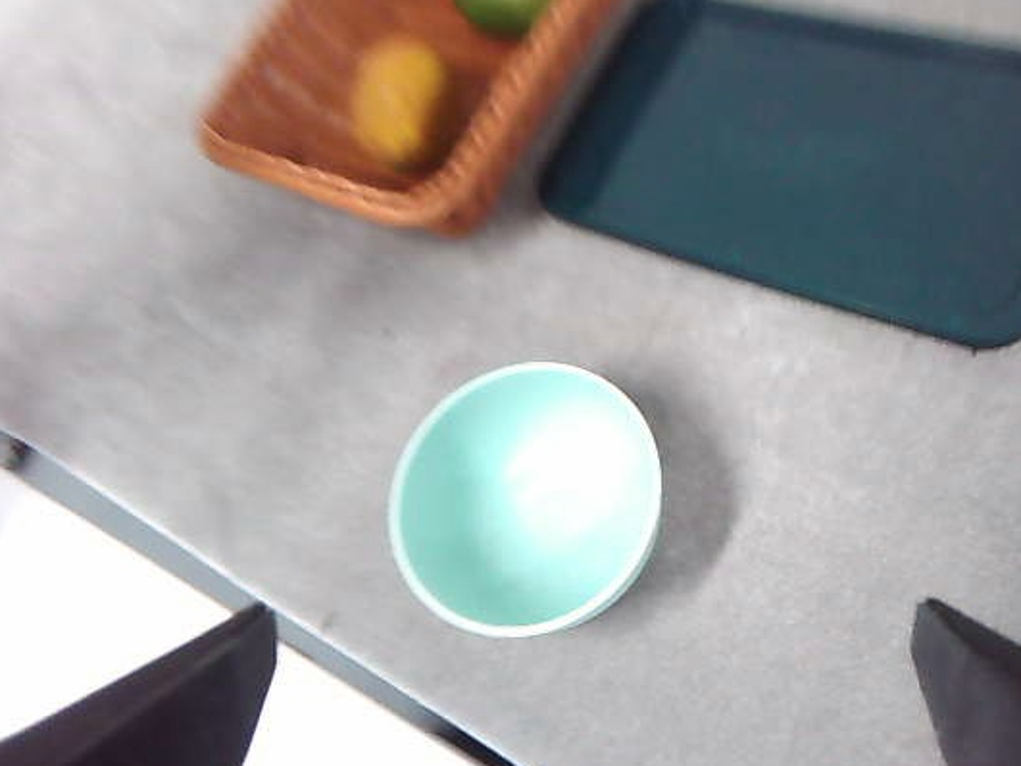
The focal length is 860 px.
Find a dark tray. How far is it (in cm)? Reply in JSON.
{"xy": [900, 178], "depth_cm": 42.7}
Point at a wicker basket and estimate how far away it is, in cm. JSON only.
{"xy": [273, 126], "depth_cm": 52.9}
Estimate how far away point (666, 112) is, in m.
0.484
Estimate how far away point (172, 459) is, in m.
0.489
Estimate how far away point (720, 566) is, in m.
0.382
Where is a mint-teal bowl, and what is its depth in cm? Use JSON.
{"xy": [525, 489], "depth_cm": 42.6}
